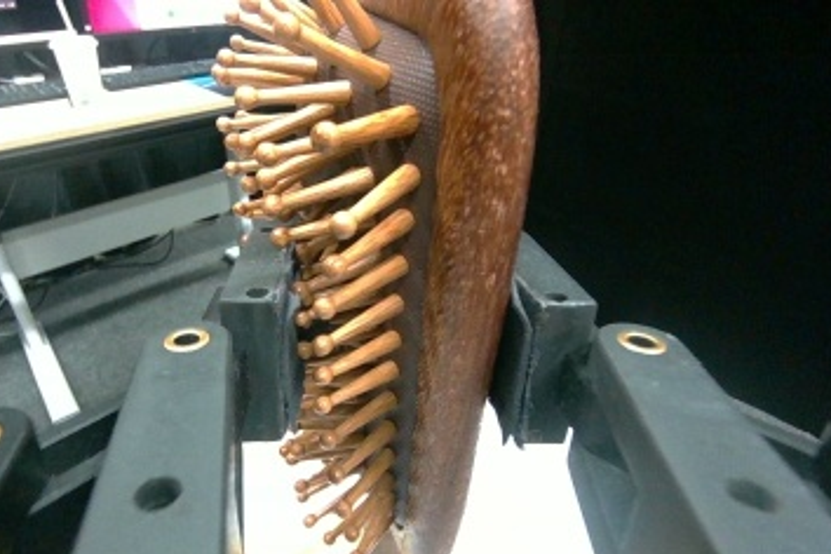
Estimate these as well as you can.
Is the cup at (73, 48) small enough across to fit a 0.03 m opening? No
How far back from the lens is the cup at (73, 48) in m? 1.033
